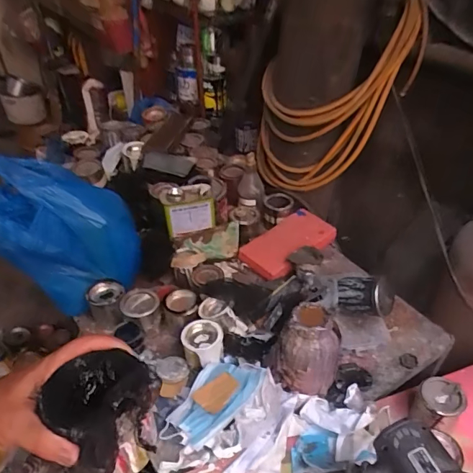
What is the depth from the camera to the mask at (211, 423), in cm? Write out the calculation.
Edges: (251, 365), (184, 445)
True size across the line of sight ≈ 17.4 cm
Apparent size = √((251 - 184)² + (445 - 365)²) = 104 px
Focal length ≈ 430 px
Depth = focal length × true size / apparent size = 430 × 17.4 / 104 = 71.9 cm
